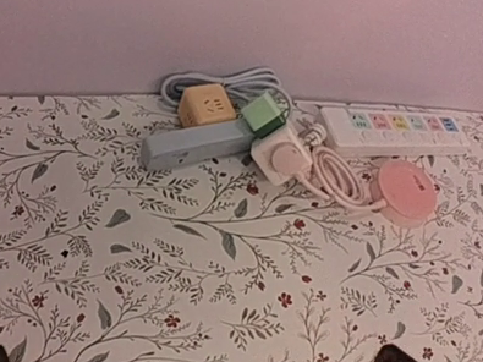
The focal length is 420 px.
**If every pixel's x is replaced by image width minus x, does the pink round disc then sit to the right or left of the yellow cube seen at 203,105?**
left

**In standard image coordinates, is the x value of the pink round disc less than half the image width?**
no

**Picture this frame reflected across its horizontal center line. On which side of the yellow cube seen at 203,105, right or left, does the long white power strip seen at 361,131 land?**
right

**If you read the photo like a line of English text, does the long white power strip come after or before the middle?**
after

